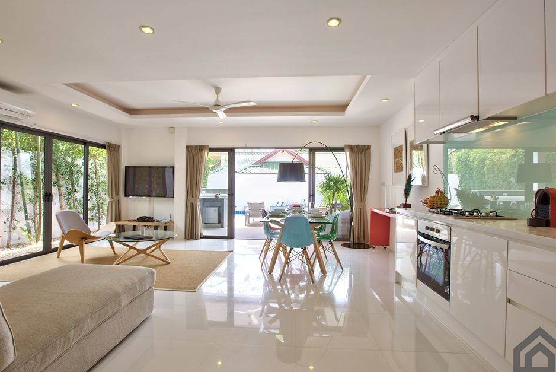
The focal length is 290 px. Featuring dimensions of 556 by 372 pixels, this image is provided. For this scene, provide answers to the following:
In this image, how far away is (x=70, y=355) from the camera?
1.62 m

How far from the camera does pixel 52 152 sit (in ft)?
17.0

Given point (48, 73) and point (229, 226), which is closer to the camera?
point (48, 73)

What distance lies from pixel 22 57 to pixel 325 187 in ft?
17.3

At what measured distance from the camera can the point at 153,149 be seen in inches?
268

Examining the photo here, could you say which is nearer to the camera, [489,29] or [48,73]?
[489,29]

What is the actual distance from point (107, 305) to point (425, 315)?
2.67 metres

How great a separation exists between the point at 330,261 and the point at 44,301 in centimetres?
374

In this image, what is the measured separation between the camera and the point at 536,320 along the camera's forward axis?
1.53 metres

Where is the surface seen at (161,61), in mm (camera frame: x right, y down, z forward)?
(-1248, -1331, 3141)

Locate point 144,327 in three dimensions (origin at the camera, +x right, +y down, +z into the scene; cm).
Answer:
(-111, 118, 240)

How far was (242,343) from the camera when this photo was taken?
2165mm

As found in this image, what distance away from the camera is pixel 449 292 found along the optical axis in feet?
7.89

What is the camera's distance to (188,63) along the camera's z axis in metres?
3.19

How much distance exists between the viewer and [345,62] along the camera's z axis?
123 inches

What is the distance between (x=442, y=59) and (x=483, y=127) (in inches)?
31.3

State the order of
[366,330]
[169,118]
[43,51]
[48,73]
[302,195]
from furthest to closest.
1. [302,195]
2. [169,118]
3. [48,73]
4. [43,51]
5. [366,330]

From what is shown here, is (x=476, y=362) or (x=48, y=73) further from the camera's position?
(x=48, y=73)

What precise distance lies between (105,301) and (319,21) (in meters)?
2.63

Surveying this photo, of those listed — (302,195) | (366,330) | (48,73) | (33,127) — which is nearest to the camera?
(366,330)

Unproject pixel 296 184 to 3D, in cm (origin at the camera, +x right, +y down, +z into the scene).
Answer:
(58, -5, 954)

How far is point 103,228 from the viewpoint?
17.4 ft

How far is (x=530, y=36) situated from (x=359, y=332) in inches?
92.5
